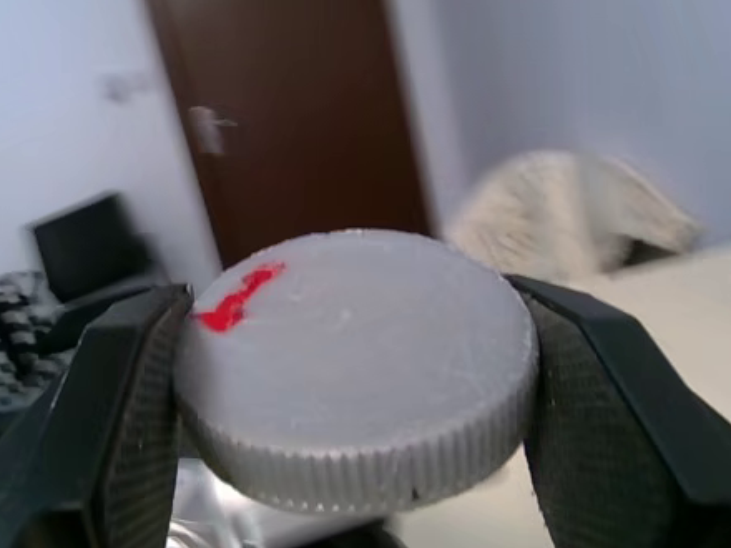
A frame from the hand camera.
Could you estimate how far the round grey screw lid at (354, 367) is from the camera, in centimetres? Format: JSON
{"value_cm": 8.6}
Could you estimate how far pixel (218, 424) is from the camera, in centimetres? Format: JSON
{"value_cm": 8.0}
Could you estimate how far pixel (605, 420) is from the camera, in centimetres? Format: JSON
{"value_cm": 7.2}
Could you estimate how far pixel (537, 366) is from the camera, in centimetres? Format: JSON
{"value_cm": 8.6}
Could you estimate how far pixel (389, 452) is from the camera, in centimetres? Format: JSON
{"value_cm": 7.5}
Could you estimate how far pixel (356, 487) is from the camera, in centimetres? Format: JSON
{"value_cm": 7.5}
